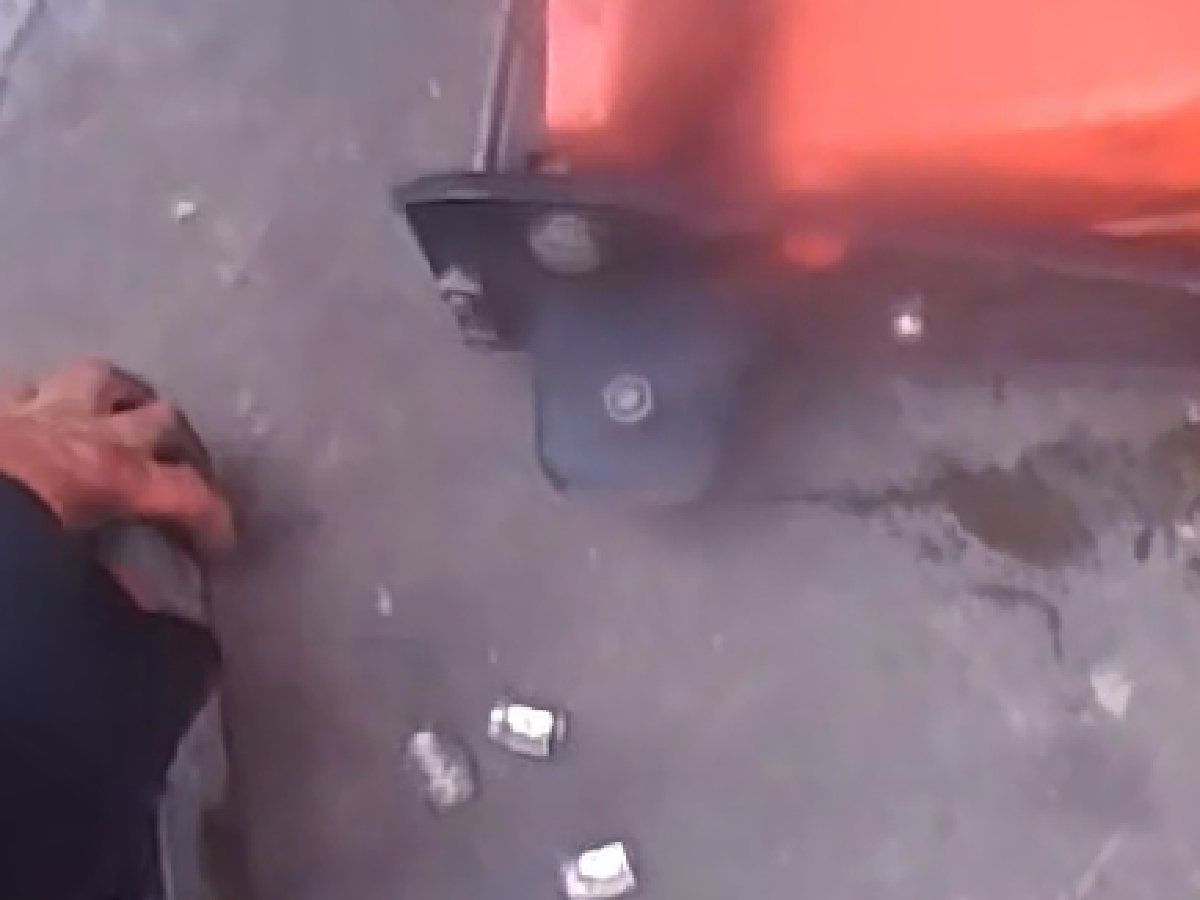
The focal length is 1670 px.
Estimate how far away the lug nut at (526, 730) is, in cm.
63.9
